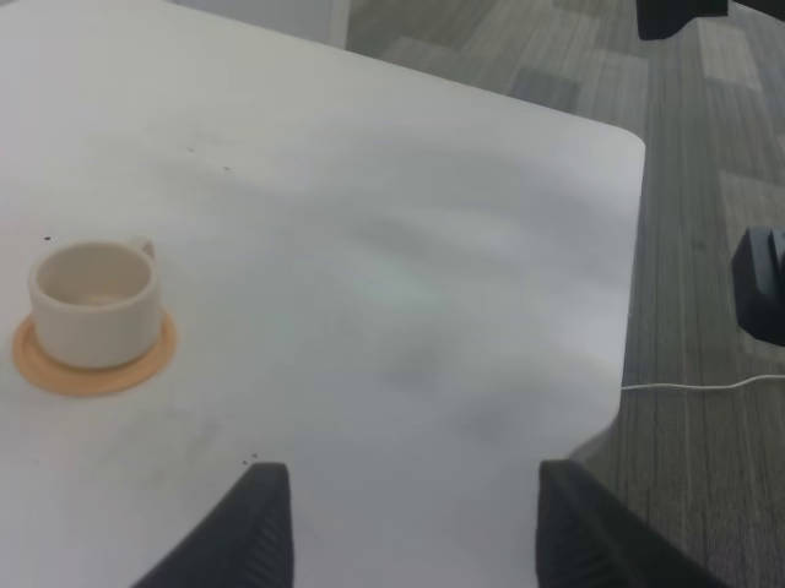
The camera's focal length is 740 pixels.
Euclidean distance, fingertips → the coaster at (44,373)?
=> Around 26.1cm to the coaster at (44,373).
